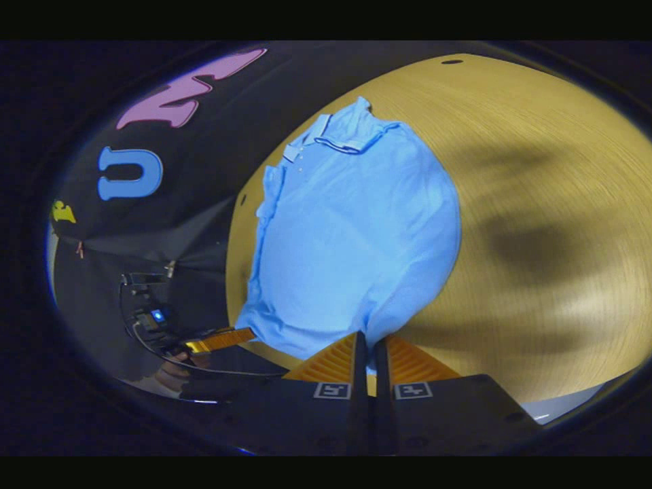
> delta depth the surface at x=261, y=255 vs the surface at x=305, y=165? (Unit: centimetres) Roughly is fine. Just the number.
6
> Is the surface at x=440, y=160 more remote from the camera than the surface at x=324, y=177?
no
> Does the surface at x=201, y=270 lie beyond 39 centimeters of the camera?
yes
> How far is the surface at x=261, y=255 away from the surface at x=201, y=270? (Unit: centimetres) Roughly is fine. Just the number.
65
